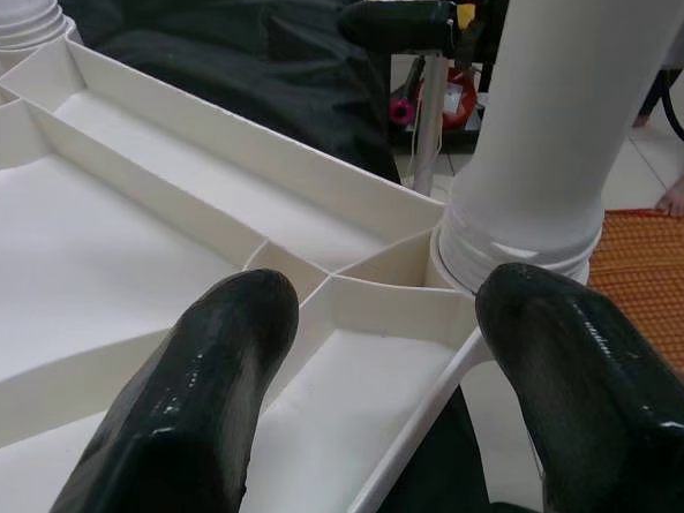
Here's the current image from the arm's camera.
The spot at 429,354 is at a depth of 152 millimeters.
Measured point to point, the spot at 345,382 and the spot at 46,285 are 126 millimeters apart.
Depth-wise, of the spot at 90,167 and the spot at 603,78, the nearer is the spot at 603,78.
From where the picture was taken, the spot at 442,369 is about 147 millimeters away.
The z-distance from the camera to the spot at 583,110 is 106 millimeters.
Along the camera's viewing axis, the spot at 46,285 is 183 millimeters out.
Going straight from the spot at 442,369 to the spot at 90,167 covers 193 millimeters.
